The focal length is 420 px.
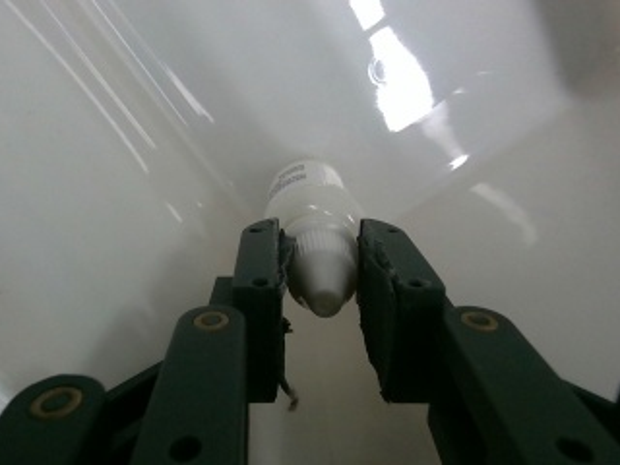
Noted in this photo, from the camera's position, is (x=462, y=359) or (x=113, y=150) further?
(x=113, y=150)

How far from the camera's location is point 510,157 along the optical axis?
0.168 m

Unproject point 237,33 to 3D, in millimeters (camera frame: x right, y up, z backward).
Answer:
(-27, 72, -152)

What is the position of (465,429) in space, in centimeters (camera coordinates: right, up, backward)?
(2.4, -3.1, -6.7)

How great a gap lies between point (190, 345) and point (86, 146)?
0.130 m

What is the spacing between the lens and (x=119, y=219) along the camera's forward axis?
17.1 cm

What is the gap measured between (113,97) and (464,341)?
149mm

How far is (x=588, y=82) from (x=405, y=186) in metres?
0.077

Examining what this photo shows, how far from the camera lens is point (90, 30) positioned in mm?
147

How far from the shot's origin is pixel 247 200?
6.74 inches

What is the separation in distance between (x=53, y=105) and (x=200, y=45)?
6.1cm

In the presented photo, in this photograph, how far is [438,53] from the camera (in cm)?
15.9

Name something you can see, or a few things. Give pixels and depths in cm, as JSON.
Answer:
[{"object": "small white bottle", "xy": [312, 204], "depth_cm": 12.0}]

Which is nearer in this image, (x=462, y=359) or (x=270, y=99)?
(x=462, y=359)

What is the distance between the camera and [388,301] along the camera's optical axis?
0.081 metres

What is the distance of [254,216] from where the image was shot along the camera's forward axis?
17.3 cm

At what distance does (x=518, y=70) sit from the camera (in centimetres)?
16.2

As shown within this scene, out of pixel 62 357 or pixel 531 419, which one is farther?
pixel 62 357
